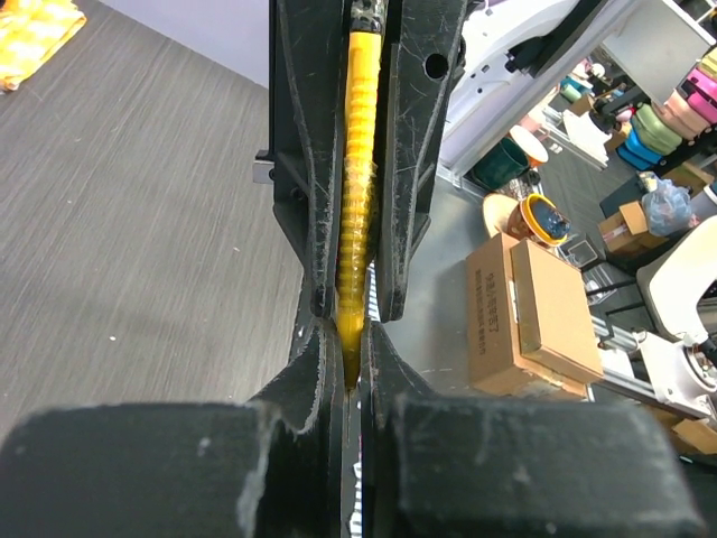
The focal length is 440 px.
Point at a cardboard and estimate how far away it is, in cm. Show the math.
Position in the image: (625, 235)
Edges: (615, 214), (642, 252)
Apparent size = √((642 − 615)² + (252 − 214)²) = 47 px
Physical size ≈ 32.6 cm
Distance = focal length × physical size ÷ apparent size = 440 × 32.6 ÷ 47 = 305.2 cm
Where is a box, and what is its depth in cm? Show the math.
Position in the image: (553, 313)
Edges: (535, 243), (565, 374)
Apparent size = √((565 − 535)² + (374 − 243)²) = 134 px
Physical size ≈ 21.3 cm
Distance = focal length × physical size ÷ apparent size = 440 × 21.3 ÷ 134 = 69.9 cm
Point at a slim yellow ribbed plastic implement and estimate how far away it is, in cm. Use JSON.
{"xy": [364, 45], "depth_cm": 12.7}
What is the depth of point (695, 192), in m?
3.59
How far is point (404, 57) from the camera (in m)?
0.14
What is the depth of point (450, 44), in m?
0.14
